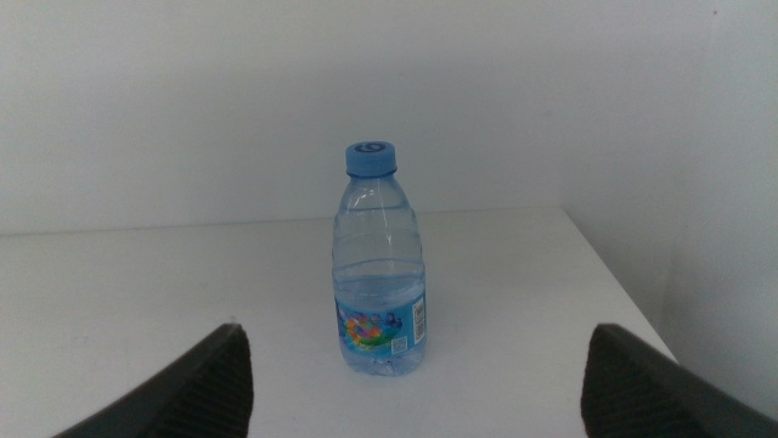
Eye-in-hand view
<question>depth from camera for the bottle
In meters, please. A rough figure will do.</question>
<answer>0.36 metres.</answer>
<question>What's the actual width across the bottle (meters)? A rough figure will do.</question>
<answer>0.06 metres.</answer>
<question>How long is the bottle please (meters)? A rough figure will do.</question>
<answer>0.16 metres.</answer>
